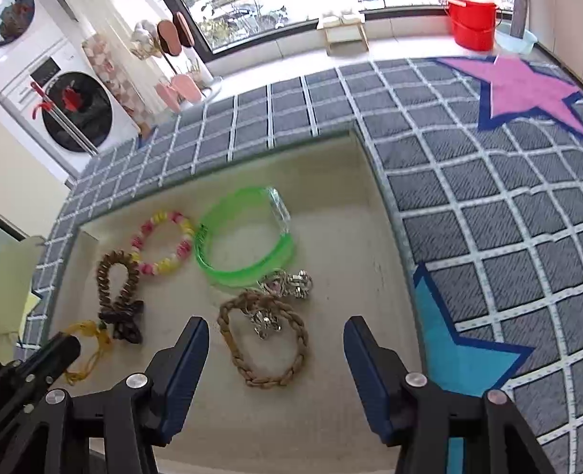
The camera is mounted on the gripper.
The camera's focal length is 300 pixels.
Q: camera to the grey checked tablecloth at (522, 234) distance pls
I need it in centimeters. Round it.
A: About 15 cm.
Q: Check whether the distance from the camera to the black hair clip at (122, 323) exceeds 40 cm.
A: No.
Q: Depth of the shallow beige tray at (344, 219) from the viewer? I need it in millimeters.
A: About 193 mm.
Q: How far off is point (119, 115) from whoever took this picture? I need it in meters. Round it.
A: About 1.46 m.
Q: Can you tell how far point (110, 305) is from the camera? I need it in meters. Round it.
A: About 0.21 m.
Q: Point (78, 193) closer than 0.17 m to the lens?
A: No.
